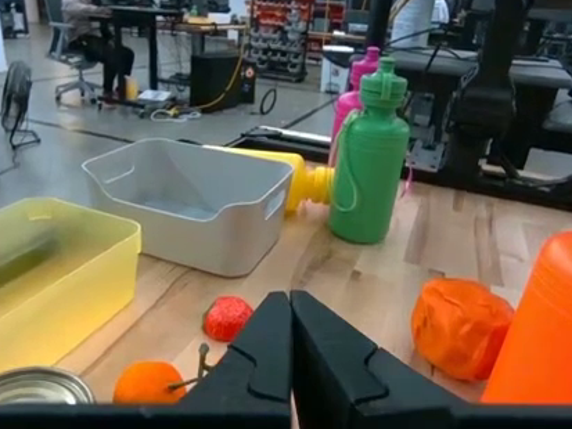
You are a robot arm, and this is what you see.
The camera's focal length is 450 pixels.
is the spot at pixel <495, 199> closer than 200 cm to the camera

Yes

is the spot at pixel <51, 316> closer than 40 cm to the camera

Yes

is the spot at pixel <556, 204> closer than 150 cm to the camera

Yes

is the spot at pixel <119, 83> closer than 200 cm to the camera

No

